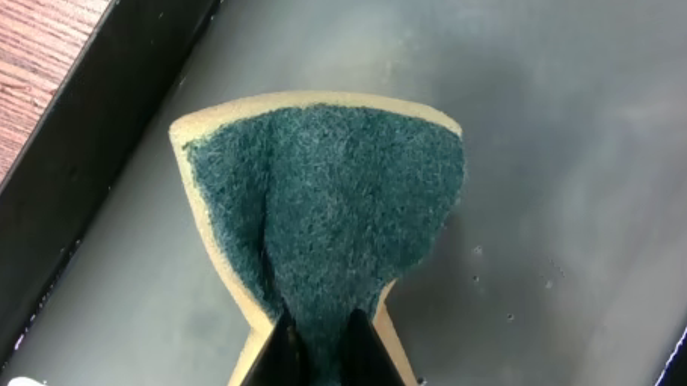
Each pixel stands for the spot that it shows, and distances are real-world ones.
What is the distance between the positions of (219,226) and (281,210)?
12 millimetres

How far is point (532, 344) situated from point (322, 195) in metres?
0.100

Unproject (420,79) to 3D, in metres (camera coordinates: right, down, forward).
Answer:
(0.022, -0.033, 0.142)

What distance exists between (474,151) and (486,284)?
0.040 metres

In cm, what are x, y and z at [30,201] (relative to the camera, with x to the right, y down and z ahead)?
(-6.6, 0.2, 10.1)

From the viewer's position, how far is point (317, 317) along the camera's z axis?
0.088 m

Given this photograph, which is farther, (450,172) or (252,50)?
(252,50)

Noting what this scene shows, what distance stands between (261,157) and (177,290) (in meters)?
0.070

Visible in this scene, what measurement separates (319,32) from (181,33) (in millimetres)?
38

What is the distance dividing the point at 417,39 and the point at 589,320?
0.099 meters

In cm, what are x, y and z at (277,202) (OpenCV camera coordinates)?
(-1.2, 0.2, 8.7)

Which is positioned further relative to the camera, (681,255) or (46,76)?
(681,255)

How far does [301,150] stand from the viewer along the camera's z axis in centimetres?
8.4

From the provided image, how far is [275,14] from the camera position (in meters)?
0.135

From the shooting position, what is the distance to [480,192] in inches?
5.76

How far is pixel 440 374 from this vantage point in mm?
149

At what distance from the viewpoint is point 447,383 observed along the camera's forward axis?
0.149m

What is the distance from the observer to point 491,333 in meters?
0.150

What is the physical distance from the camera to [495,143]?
5.74 inches

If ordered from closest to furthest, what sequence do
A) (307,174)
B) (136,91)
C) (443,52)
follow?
(307,174), (136,91), (443,52)

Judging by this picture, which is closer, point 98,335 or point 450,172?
point 450,172

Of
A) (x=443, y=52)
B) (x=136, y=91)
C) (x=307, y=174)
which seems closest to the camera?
(x=307, y=174)

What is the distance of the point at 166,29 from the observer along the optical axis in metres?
0.114
